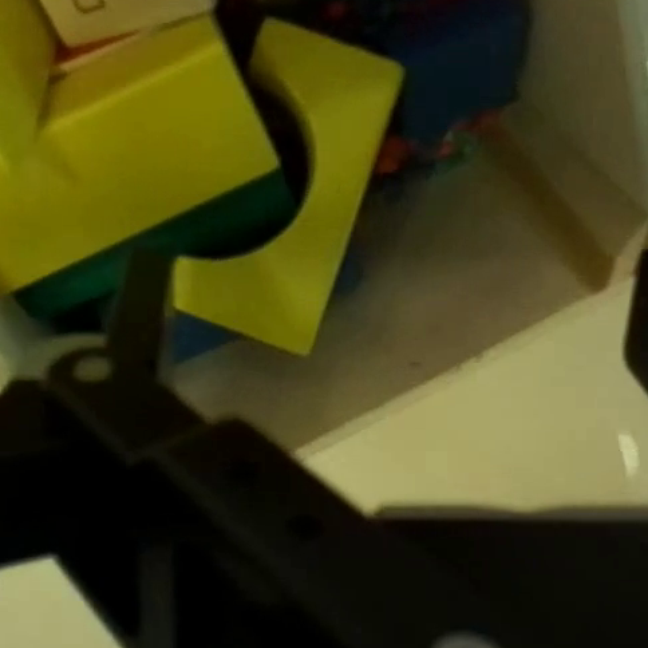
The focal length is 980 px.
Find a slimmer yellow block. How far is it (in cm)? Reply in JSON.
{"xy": [154, 141], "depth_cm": 16.8}
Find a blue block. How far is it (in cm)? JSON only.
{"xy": [458, 51], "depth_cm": 20.4}
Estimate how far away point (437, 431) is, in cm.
31.7
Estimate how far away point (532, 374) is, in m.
0.314
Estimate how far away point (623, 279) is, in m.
0.205
